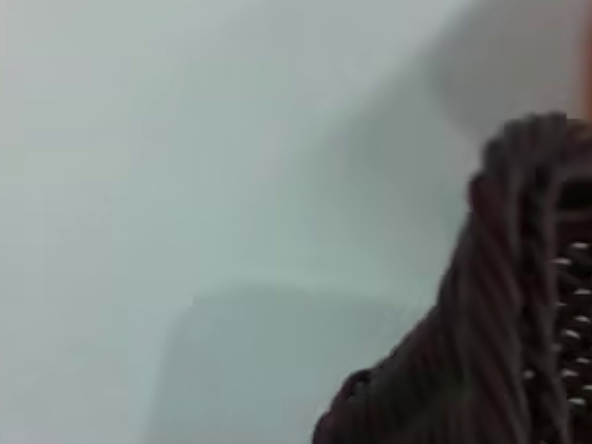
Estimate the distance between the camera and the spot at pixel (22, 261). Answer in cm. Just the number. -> 41.2
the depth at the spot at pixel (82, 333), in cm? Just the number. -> 40.0
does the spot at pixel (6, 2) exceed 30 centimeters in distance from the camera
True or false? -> True
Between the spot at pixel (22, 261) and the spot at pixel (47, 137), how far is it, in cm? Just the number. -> 5.5
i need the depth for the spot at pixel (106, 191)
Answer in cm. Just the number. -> 43.3
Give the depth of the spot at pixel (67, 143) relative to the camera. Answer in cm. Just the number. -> 44.2
